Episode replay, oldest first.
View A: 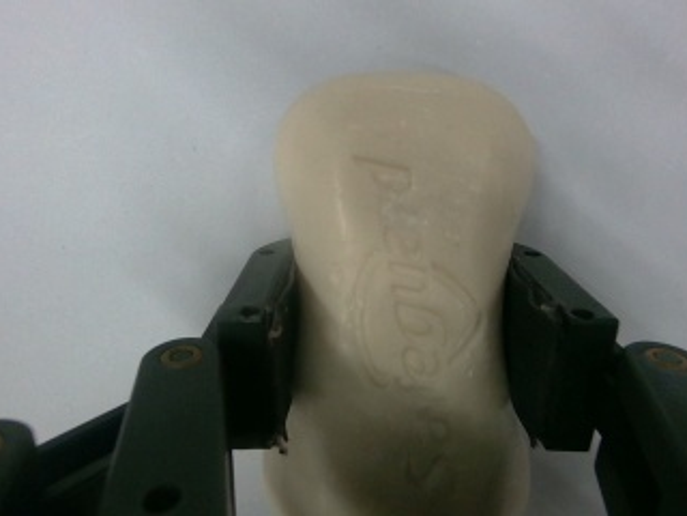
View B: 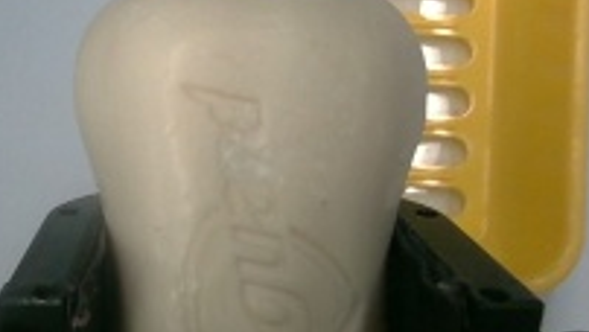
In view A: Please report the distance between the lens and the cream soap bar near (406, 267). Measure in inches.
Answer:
The cream soap bar near (406, 267) sits about 2.7 inches away.
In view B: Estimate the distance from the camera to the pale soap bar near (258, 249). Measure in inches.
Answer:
About 2.7 inches from the camera.
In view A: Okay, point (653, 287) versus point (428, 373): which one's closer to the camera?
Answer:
Looks like point (428, 373).
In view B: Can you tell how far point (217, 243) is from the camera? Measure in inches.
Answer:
I'd say 2.7 inches.
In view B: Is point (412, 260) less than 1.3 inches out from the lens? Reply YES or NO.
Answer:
NO
